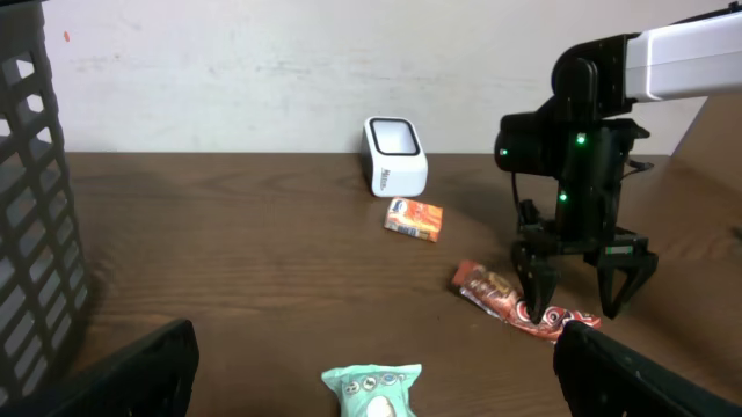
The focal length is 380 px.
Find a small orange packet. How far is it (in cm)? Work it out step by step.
Position in the image: (414, 218)
Edges: (387, 212), (440, 225)
Apparent span = sqrt((440 - 387)^2 + (225 - 212)^2) = 55 px
Physical span: about 7.5 cm
Distance from the camera = focal length * physical span / apparent span = 380 * 7.5 / 55 = 51.8 cm
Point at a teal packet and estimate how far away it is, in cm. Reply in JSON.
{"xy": [371, 389], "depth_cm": 30.1}
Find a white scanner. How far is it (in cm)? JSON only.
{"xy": [394, 155], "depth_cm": 56.4}
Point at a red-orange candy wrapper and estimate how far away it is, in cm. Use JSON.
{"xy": [493, 289], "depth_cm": 41.3}
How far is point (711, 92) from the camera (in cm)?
27.1
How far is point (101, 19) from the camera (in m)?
0.494
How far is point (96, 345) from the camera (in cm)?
32.4
